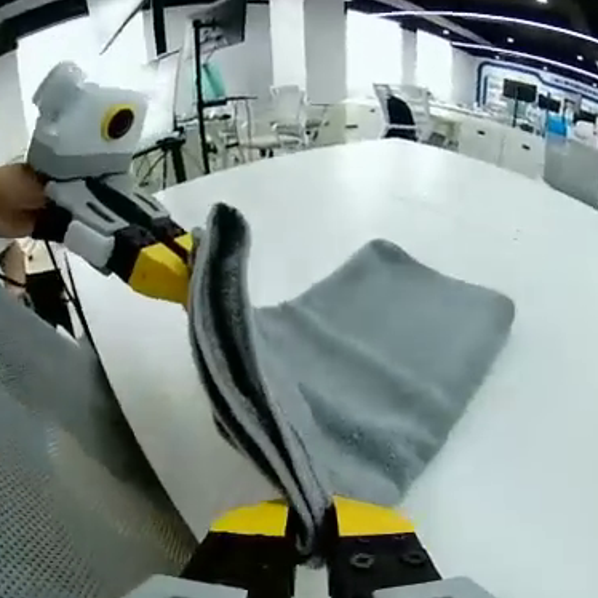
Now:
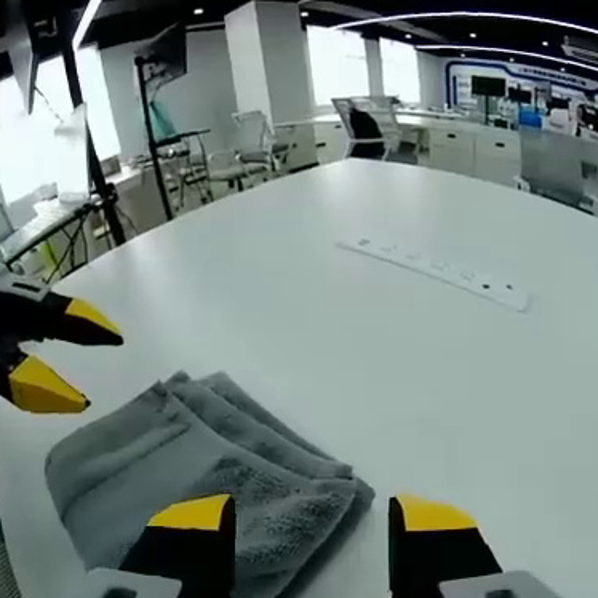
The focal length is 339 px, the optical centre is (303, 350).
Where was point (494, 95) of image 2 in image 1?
[524, 100]
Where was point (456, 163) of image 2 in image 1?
[484, 157]
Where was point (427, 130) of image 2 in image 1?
[457, 124]
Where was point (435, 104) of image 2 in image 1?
[465, 101]
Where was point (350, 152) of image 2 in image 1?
[385, 135]
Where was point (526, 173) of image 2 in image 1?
[548, 176]
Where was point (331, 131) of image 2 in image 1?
[364, 115]
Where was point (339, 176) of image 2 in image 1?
[382, 151]
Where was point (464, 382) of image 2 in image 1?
[509, 284]
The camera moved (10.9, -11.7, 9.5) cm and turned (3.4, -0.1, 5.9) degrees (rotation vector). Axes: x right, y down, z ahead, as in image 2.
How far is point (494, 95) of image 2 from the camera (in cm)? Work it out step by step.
Same point in image 1: (524, 100)
Lens distortion: too large to triangulate
Estimated depth ≈ 351.4 cm
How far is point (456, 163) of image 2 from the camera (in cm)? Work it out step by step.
Same point in image 1: (484, 157)
Lens distortion: too large to triangulate
Estimated depth ≈ 218.8 cm
